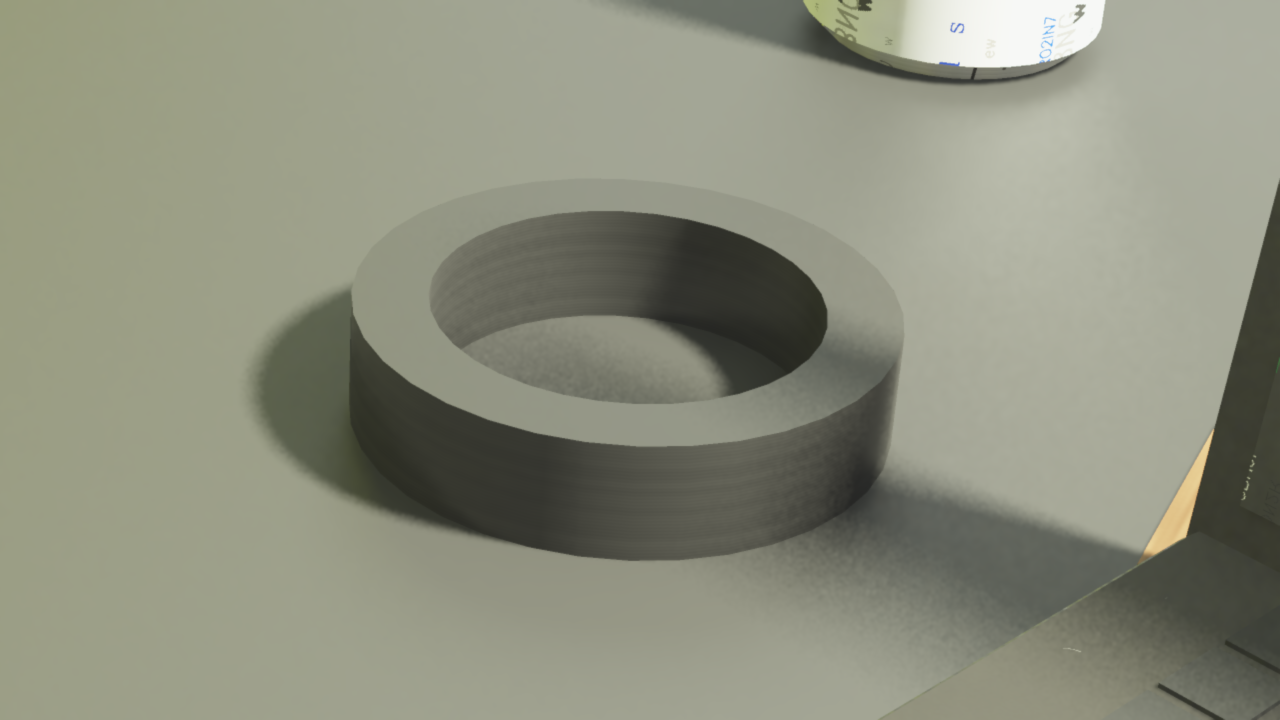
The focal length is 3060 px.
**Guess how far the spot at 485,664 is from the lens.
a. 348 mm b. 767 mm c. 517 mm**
c.

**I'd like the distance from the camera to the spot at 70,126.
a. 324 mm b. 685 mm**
b.

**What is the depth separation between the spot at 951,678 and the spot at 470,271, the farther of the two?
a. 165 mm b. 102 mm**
b.

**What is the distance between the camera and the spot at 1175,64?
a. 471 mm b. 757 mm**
b.

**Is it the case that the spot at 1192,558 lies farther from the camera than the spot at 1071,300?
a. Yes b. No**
b.

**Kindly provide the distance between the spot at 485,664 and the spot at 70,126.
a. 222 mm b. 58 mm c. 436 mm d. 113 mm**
a.

